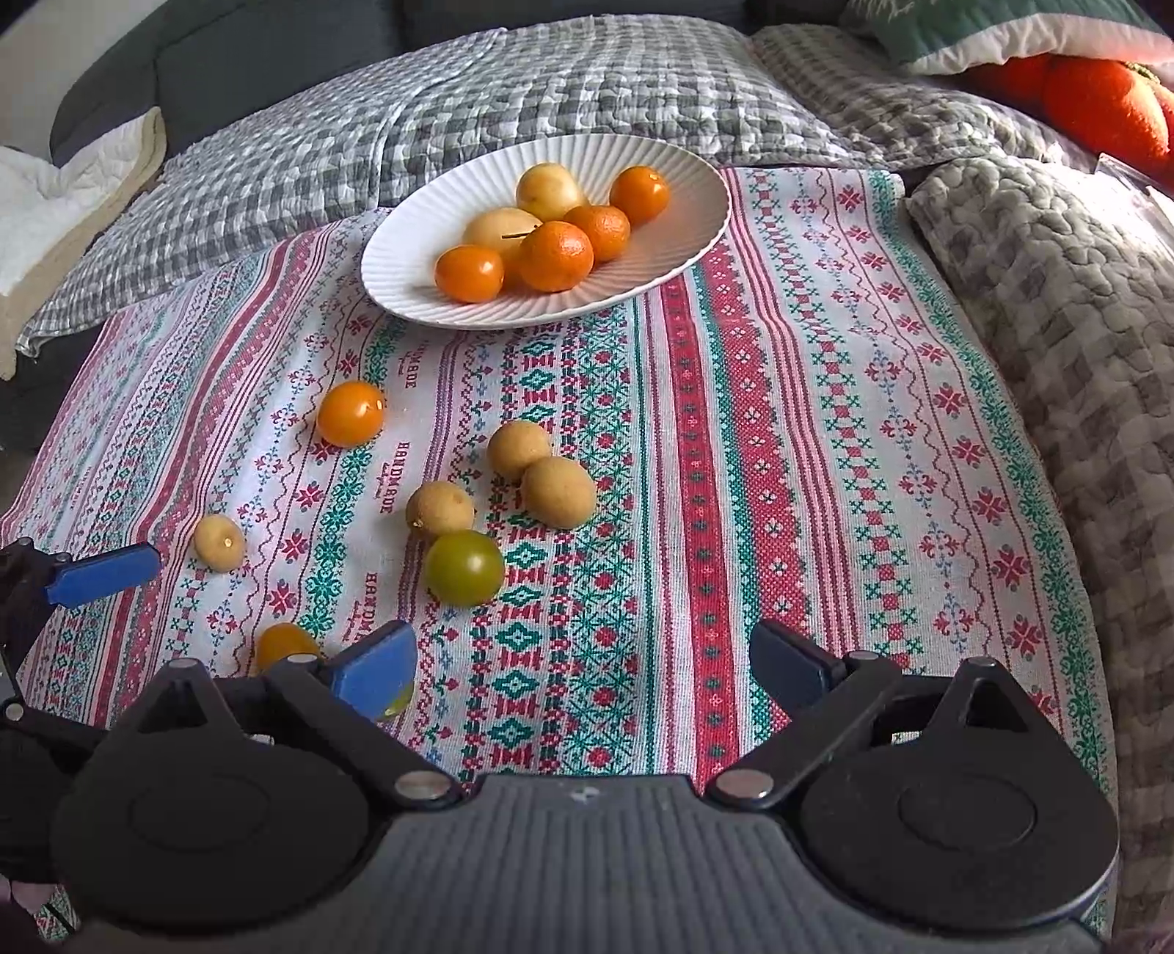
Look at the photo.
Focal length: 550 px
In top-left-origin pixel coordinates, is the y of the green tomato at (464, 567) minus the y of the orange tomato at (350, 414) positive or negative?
positive

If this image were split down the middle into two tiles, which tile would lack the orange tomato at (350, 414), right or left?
right

